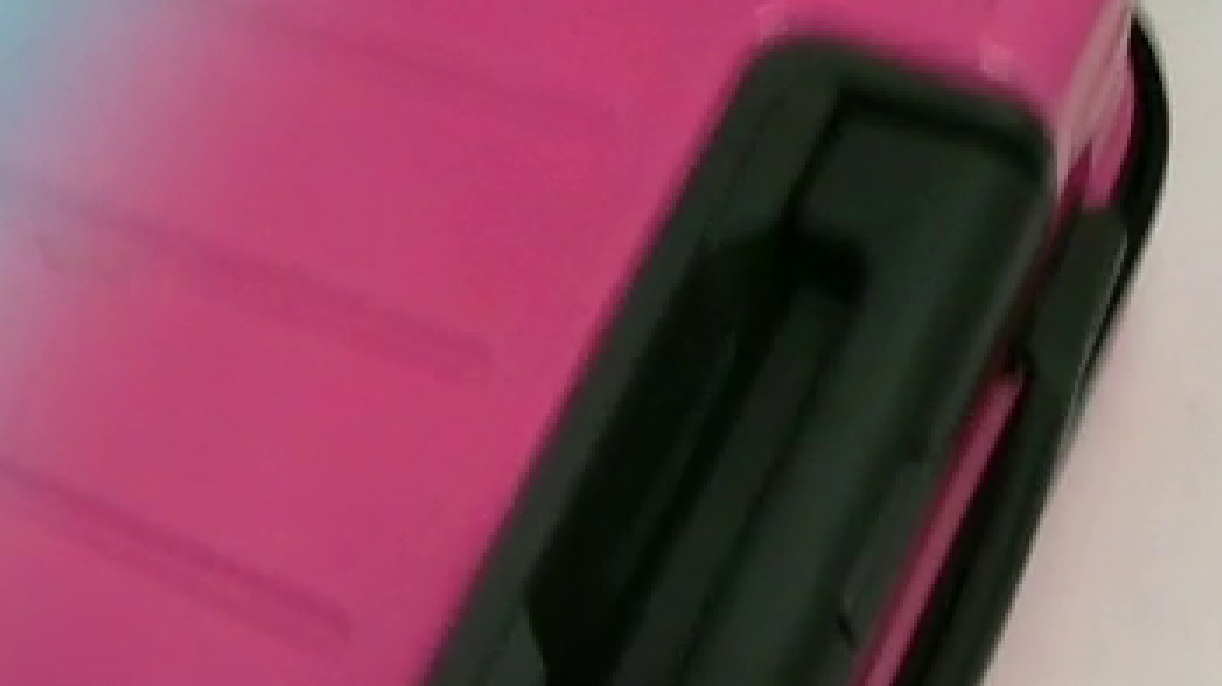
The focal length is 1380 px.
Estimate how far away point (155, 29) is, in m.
0.31
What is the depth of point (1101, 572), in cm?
45.3
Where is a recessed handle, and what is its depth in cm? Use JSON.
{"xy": [723, 530], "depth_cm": 25.4}
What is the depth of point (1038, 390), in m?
0.29
